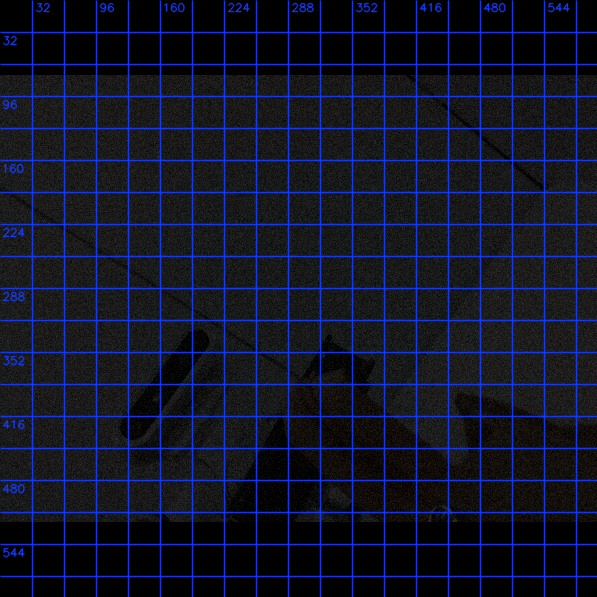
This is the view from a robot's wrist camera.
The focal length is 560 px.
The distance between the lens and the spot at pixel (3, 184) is 0.658 meters.
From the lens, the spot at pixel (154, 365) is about 0.721 meters away.
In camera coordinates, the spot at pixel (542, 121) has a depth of 0.637 meters.
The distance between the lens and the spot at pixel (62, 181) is 0.670 meters.
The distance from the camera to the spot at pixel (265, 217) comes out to 0.726 meters.
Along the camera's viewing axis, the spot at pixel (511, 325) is 0.659 meters out.
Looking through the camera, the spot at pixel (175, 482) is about 0.751 meters away.
